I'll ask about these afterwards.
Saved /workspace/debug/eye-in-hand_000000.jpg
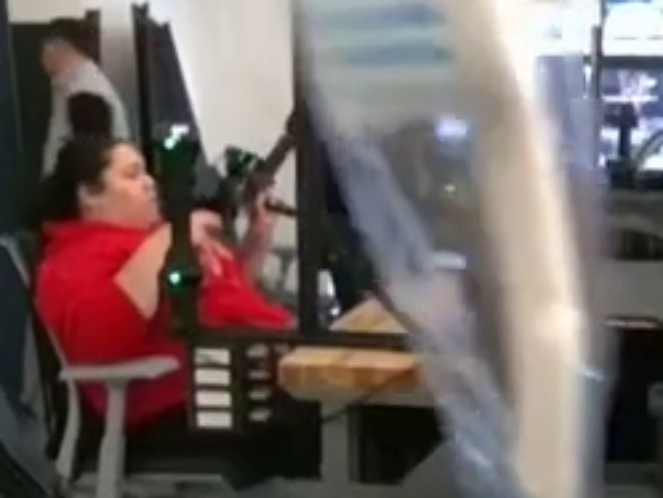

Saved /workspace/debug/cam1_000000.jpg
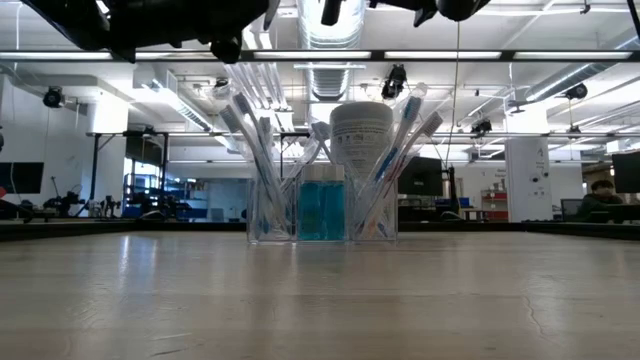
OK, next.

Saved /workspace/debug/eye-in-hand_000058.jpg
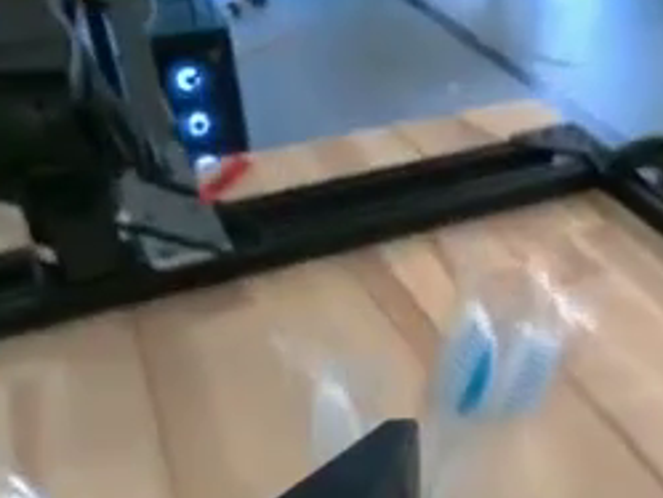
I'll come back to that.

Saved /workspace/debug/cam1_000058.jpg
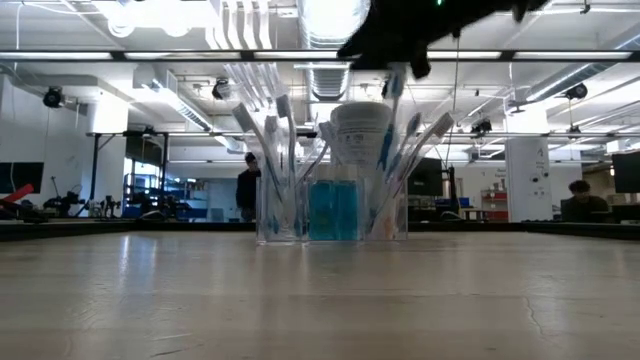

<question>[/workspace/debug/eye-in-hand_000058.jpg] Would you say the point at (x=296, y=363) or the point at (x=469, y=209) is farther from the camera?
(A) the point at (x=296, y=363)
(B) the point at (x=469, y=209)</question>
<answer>B</answer>
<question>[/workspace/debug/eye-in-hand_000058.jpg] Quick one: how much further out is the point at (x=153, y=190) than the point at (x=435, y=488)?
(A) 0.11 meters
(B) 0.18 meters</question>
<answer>B</answer>
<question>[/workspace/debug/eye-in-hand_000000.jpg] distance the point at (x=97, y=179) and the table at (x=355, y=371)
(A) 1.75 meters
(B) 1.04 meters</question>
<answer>B</answer>
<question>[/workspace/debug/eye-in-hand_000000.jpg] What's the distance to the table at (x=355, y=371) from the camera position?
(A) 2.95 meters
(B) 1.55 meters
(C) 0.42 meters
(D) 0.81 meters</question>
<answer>B</answer>
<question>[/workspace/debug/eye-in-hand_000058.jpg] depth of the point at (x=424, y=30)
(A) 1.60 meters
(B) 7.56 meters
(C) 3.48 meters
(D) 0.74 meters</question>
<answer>C</answer>
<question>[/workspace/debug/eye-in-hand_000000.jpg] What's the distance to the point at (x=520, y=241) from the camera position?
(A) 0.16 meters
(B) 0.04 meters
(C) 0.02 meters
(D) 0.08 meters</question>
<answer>D</answer>
